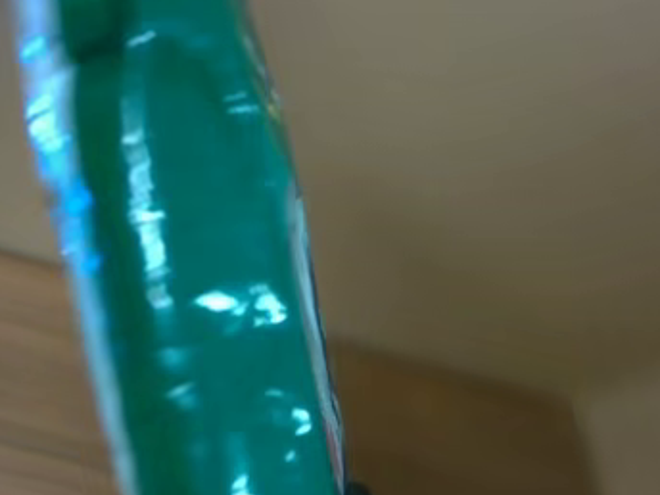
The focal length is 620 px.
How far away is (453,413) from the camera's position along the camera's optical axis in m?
0.512

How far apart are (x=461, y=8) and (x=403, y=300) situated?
0.724 ft

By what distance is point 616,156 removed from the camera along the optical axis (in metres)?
0.329

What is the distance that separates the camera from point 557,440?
56.6cm

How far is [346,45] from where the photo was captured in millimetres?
257

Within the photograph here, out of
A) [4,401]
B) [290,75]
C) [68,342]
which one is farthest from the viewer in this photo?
[68,342]

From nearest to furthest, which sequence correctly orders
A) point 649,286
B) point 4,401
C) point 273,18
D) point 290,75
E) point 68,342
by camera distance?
point 273,18, point 290,75, point 4,401, point 68,342, point 649,286

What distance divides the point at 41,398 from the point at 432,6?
0.285 m

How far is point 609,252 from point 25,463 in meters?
0.364

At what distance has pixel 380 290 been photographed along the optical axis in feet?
1.364

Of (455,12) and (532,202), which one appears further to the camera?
(532,202)

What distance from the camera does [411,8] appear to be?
24.6 centimetres

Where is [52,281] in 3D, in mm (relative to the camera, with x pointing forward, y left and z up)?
(381, 172, -21)

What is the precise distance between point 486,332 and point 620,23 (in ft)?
0.877

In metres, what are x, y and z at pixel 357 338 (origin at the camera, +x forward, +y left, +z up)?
(0.474, -0.021, -0.070)

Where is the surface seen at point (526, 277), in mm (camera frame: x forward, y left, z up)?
(412, -130, -20)

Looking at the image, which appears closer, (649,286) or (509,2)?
(509,2)

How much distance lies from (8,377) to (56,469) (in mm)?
58

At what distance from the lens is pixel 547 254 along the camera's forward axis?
39.2 centimetres

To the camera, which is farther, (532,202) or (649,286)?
(649,286)

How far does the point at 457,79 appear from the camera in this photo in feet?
0.910

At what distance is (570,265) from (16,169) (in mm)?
330

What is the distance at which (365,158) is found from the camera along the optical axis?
0.311 meters
